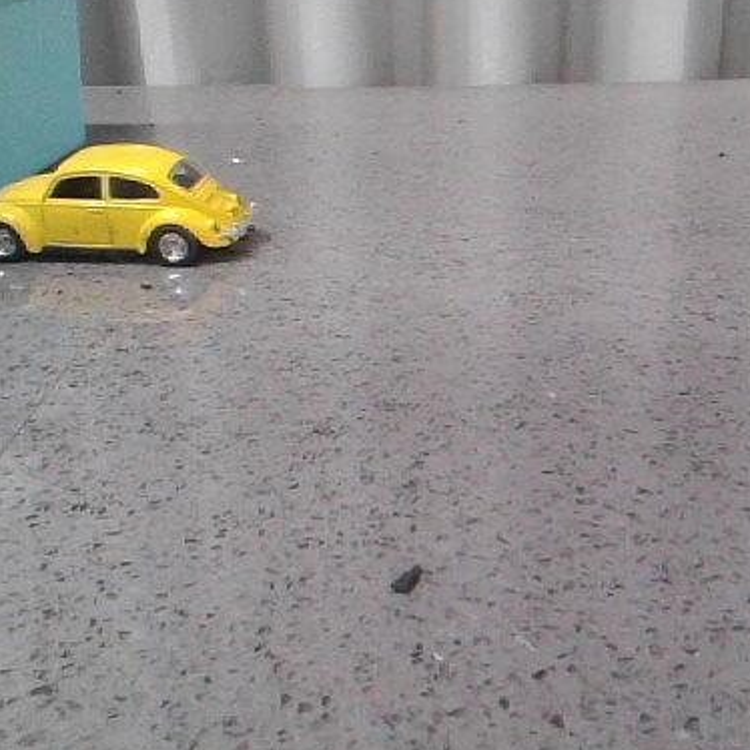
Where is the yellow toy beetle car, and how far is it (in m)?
(153, 199), 0.379 m
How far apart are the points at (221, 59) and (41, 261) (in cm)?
40.2
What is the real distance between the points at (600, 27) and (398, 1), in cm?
15.6
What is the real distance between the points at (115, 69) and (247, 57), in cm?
12.3
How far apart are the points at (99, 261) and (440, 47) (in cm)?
47.1
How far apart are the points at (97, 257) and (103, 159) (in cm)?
3.8
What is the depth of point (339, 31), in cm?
70.9
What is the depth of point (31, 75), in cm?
49.0
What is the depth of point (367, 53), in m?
0.734
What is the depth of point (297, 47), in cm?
73.7
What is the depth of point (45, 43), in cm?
50.3
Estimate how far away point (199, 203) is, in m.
0.386
